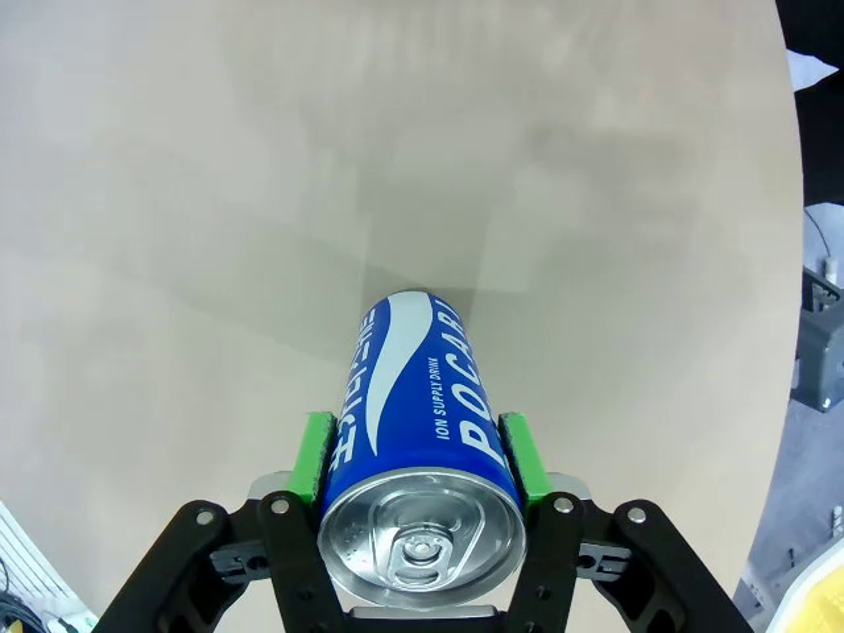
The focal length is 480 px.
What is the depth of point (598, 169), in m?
0.210
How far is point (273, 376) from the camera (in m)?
0.226
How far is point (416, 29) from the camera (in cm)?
17.9
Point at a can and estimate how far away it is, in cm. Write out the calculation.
Pixel: (416, 410)
Edge pixels: (335, 449), (501, 449)
Size in the image = 501 − 335 = 166 px
True size ≈ 4.2 cm
Distance = focal length × true size / size in the image = 480 × 4.2 / 166 = 12.1 cm
